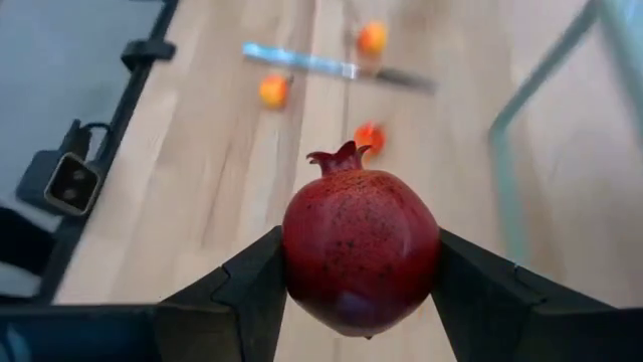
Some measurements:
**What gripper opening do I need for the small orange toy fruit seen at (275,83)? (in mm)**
30 mm

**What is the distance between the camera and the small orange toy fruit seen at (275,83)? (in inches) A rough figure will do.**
13 in

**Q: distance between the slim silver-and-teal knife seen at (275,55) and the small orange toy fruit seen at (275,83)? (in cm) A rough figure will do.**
6 cm

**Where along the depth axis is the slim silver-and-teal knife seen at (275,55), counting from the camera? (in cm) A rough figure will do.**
38 cm

